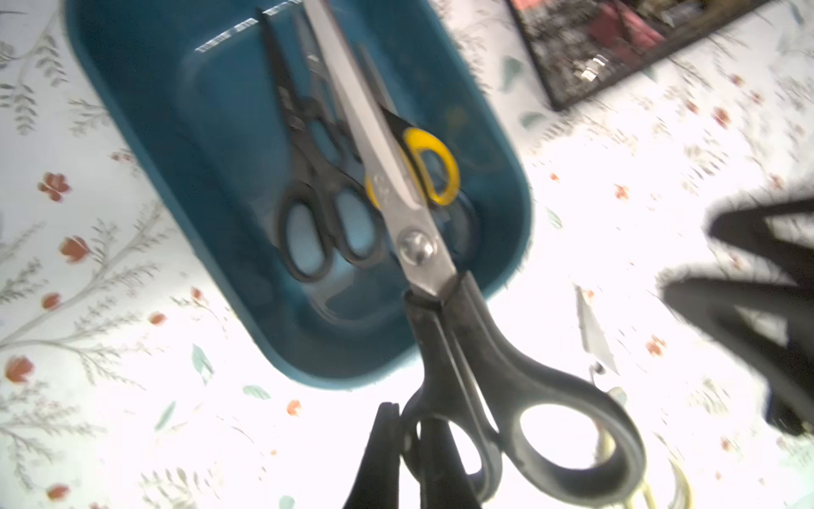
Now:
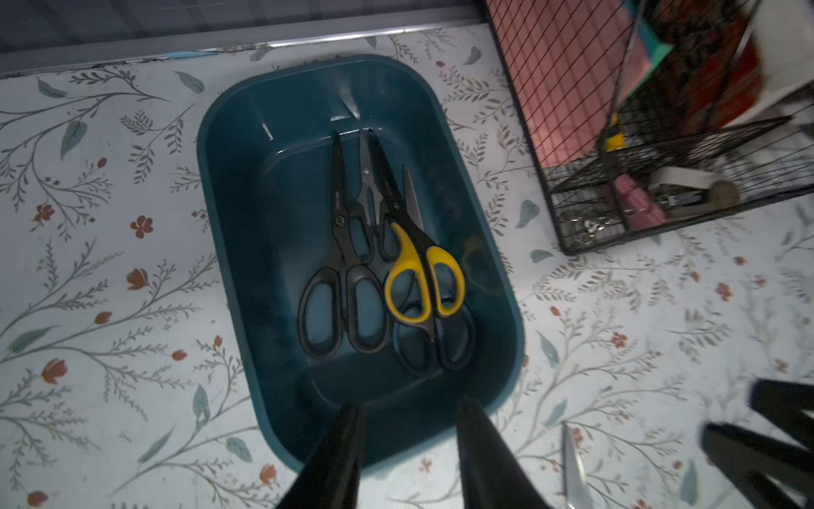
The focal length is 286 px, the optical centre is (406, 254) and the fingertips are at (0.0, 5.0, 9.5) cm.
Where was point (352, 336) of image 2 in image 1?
[345, 251]
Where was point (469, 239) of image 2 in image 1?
[450, 113]
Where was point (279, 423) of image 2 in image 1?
[292, 355]
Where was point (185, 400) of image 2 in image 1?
[180, 360]
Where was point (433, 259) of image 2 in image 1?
[414, 143]
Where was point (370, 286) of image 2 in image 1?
[350, 194]
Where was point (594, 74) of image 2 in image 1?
out of view
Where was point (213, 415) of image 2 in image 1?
[217, 368]
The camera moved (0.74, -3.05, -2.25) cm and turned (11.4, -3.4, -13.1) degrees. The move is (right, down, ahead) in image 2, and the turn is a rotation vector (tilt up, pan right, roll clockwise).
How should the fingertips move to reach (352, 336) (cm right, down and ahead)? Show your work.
Match in image 1: (345, 251)
Lens distortion: small, but non-square pixels can throw off triangulation
Depth by eye ≈ 22.0 cm
Right of the camera ≈ -4.1 cm
Down from the camera ≈ 5.9 cm
Offset = (right, down, depth) - fingertips = (-4.1, 5.9, 22.0) - (0.0, 5.0, 9.5) = (-4.1, 0.9, 12.5) cm
Would closing now pinch that exact spot? no
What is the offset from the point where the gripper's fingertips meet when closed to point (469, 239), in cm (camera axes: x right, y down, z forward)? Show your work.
Match in image 1: (450, 113)
Lens distortion: small, but non-square pixels can throw off triangulation
Depth by eye ≈ 21.0 cm
Right of the camera = (x - centre x) · depth / focal length = (469 - 406) · 21.0 / 286 = 4.6 cm
Down from the camera = (y - centre y) · depth / focal length = (239 - 254) · 21.0 / 286 = -1.1 cm
Offset = (right, down, depth) - fingertips = (4.6, -1.1, 21.0) - (0.0, 5.0, 9.5) = (4.6, -6.1, 11.5) cm
Would closing now pinch that exact spot? no
